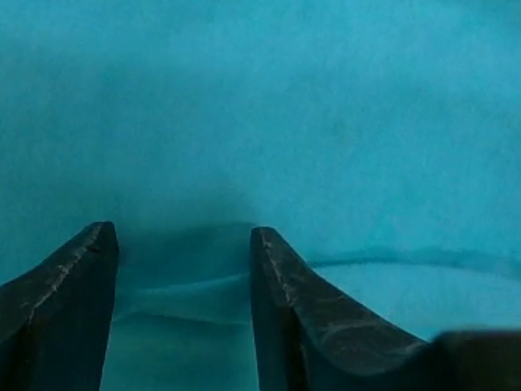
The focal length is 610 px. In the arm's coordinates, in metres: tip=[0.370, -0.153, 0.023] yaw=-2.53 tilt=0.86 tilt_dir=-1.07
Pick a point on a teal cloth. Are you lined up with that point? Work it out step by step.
Teal cloth: pixel (19, 19)
Spot straight below the gripper: (179, 239)
Offset right in the image ≈ -0.040 m
Offset up in the image ≈ 0.053 m
Image right, in the arm's axes = (cos(yaw), sin(yaw)) = (cos(-2.53), sin(-2.53)) = (-0.819, -0.574)
Image up, in the arm's axes = (-sin(yaw), cos(yaw)) = (0.574, -0.819)
Move = offset right * image right + offset up * image up = -0.040 * (-0.819, -0.574) + 0.053 * (0.574, -0.819) = (0.063, -0.020) m
Target = tip + move = (0.370, -0.153) + (0.063, -0.020) = (0.433, -0.173) m
Distance to move = sqrt(0.063^2 + (-0.020)^2) = 0.066 m
Lined up (within 0.02 m)? 0.066 >= 0.02, so no
